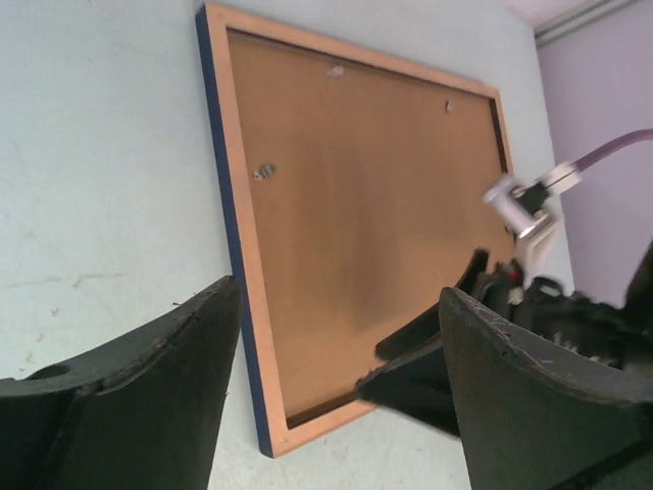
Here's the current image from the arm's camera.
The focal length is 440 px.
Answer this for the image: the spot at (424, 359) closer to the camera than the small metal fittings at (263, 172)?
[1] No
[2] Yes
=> 2
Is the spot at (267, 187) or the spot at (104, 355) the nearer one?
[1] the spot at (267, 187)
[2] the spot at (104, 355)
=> 2
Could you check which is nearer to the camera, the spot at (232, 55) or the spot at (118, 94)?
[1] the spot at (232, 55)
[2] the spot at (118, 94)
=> 2
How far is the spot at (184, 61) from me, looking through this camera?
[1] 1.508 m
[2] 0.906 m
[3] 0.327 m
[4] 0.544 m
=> 3
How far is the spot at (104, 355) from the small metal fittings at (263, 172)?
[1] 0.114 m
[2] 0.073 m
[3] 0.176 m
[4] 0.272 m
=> 4
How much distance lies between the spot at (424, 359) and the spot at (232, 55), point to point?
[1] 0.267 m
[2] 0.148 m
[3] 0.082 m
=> 1
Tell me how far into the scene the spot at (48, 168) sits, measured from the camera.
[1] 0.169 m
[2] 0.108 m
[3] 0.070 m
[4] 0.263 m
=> 4
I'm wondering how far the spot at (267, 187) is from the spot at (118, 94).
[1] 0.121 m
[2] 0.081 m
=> 1
